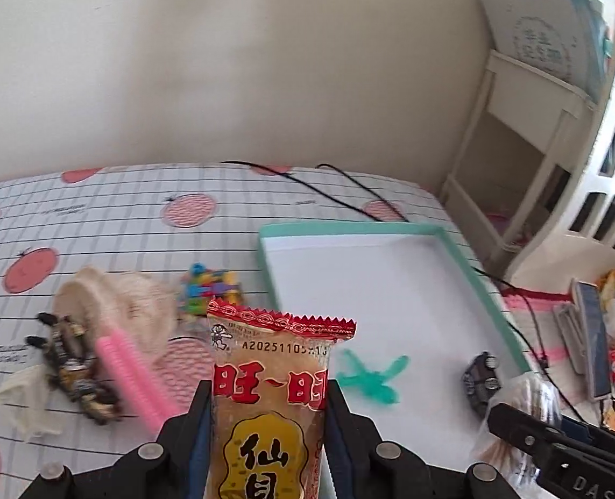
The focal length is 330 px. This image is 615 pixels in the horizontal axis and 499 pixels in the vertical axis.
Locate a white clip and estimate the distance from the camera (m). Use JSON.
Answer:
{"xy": [23, 402], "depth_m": 0.163}

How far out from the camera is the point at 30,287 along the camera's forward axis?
243 mm

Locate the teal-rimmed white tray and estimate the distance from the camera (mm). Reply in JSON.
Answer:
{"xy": [379, 228], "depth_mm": 368}

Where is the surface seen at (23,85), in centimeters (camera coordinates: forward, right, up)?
(34.8, -44.7, 30.8)

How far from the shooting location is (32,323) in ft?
0.709

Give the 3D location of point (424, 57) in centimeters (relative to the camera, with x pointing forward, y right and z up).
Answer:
(46.7, 20.4, 33.0)

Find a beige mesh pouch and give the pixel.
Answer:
[120,301]

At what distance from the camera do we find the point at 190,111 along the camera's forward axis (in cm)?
47.5

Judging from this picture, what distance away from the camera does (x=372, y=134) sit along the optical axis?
557mm

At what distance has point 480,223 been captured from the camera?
50.8cm

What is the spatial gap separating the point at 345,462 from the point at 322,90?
0.527 m

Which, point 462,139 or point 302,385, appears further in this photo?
point 462,139

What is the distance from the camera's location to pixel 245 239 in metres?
0.352

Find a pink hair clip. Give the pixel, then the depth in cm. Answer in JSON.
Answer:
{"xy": [132, 376], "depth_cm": 17.1}

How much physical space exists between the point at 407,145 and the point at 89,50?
0.563m

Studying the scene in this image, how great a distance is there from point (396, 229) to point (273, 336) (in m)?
0.300

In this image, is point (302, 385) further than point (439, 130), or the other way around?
point (439, 130)

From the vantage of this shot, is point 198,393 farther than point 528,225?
No

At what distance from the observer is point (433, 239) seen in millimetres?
399

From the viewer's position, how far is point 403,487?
58 millimetres

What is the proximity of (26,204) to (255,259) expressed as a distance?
348 millimetres
